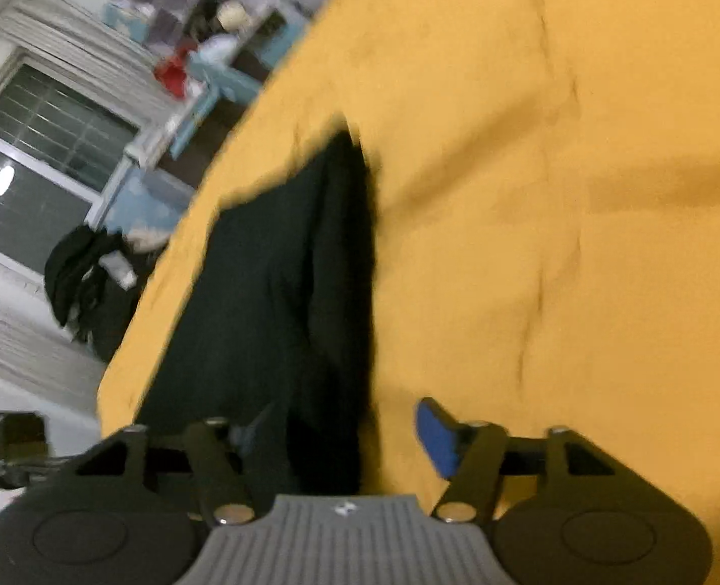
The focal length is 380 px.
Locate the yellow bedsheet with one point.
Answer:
(553,228)

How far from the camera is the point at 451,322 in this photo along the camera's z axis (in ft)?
0.655

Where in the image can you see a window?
(39, 167)

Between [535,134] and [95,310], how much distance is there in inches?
90.54

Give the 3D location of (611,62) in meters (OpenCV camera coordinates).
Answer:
(0.175, -0.163, 0.184)

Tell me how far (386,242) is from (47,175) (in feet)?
10.875

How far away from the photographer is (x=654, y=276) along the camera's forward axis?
128mm

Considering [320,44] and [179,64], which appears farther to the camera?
[179,64]

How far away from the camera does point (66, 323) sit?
6.220 ft

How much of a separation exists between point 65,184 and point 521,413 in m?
3.331

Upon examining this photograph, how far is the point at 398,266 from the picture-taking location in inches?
9.89

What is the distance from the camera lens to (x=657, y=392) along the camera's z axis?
10.8cm

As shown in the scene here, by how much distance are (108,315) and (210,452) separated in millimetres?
2199

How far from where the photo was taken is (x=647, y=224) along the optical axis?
13.8 cm

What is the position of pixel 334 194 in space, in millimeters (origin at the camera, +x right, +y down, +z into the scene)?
(-18, -71, 269)

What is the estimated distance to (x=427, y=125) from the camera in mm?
307

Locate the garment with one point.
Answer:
(276,304)

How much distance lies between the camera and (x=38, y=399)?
2.015 m

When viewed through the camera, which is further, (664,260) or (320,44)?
(320,44)
